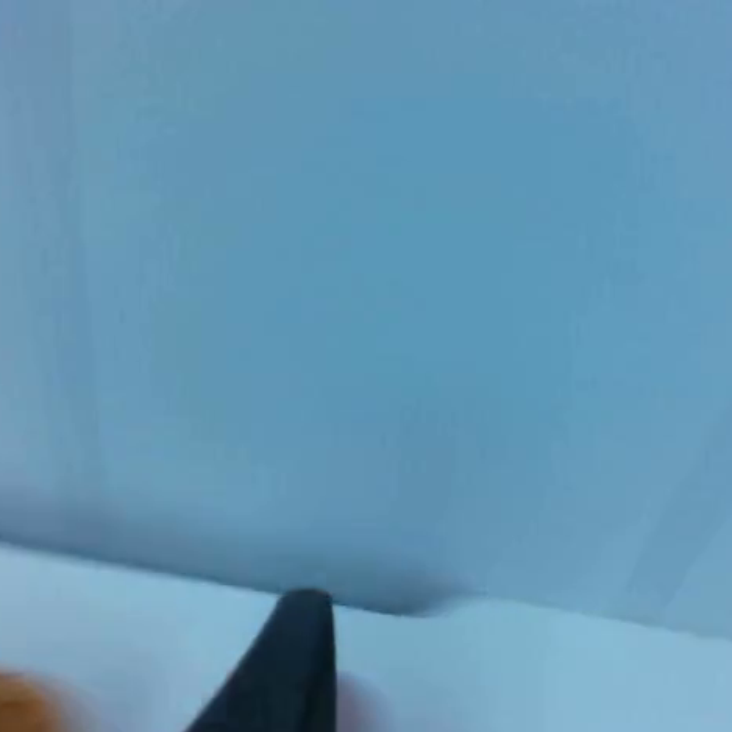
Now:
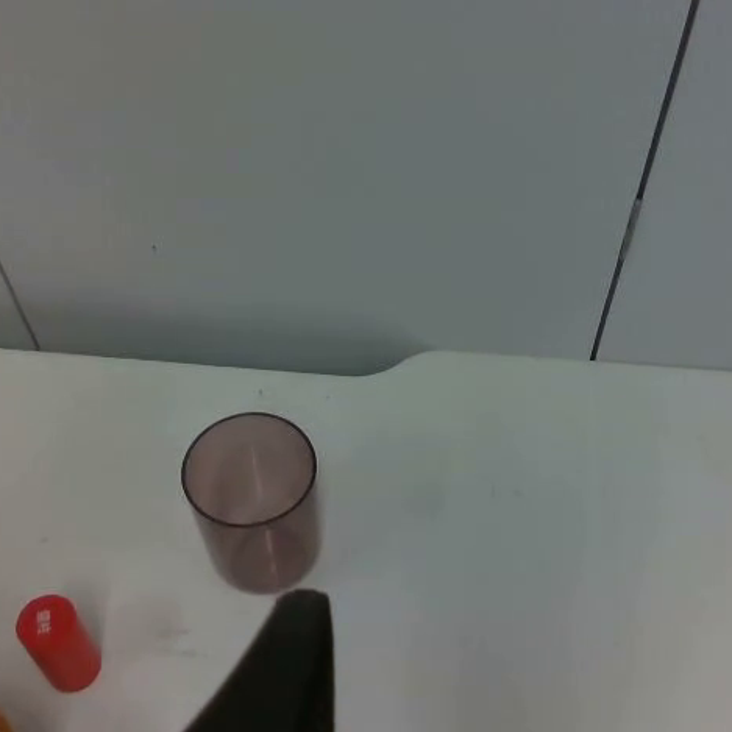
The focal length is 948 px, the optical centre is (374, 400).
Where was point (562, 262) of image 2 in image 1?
[616, 534]
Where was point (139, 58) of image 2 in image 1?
[252, 327]
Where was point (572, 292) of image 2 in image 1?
[621, 560]
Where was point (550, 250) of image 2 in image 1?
[605, 522]
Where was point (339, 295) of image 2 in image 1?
[394, 538]
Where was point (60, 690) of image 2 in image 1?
out of view
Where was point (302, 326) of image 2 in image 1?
[351, 561]
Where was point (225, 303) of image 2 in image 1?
[281, 533]
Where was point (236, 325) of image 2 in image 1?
[287, 553]
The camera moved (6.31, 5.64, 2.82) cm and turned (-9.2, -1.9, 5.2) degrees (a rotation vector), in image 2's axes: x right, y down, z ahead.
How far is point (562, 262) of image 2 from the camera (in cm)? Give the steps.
Same point in image 1: (616, 534)
Lens distortion: small
With the camera's turn undone = (616, 534) rotated by (9.2, 1.9, -5.2) degrees = (652, 358)
Shift in y = 358 - 262 = 96 px
Pixels from centre = 358 - 400 = -42 px
Depth = (focal length × move down - pixels from centre × move ahead) / shift = (948 × 5.64 - (-42) × 2.82) / 96 = (5346.72 - (-118.44)) / 96 = 5465.16 / 96 = 56.9 cm
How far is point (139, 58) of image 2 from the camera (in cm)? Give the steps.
Same point in image 1: (252, 327)
Lens distortion: small
With the camera's turn undone = (252, 327) rotated by (9.2, 1.9, -5.2) degrees = (268, 182)
Shift in x = 268 - 139 = 129 px
Pixels from centre = 268 - 374 = -106 px
Depth = (focal length × move right - pixels from centre × move ahead) / shift = (948 × 6.31 - (-106) × 2.82) / 129 = (5981.88 - (-298.92)) / 129 = 6280.8 / 129 = 48.7 cm
